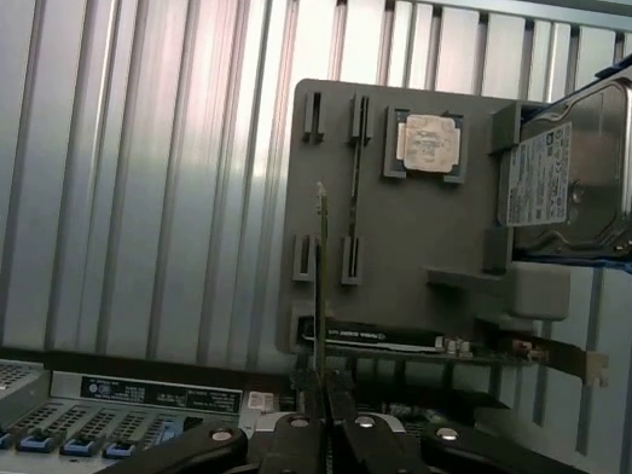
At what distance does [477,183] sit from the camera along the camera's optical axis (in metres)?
0.39

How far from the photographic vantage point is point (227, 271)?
1.227ft

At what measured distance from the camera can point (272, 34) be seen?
0.39 metres

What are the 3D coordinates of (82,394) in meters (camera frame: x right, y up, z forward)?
(-0.172, -0.116, 0.342)

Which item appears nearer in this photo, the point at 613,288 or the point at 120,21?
the point at 120,21

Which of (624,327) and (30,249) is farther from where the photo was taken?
(624,327)

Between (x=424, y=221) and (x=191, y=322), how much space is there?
0.655 feet

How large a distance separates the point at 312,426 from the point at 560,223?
24.4cm

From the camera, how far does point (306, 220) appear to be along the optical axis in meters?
0.37

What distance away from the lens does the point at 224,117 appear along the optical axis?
0.38 meters

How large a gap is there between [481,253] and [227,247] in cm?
20.1

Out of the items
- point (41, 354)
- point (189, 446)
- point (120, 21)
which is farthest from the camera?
point (120, 21)

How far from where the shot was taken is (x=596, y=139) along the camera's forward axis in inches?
10.54

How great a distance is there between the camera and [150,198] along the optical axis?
1.219 feet

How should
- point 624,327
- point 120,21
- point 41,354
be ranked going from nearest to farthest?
point 41,354, point 120,21, point 624,327

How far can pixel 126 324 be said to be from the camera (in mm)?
364

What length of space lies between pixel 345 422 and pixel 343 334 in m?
0.20

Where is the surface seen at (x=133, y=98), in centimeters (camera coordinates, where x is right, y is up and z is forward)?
(-14.6, 11.0, 37.4)

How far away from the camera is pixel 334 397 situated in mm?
130

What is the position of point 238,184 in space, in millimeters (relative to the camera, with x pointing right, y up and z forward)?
(-62, 42, 378)

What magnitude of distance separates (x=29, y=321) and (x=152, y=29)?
250mm

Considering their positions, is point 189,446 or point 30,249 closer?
point 189,446

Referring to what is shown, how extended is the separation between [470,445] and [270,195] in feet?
0.98
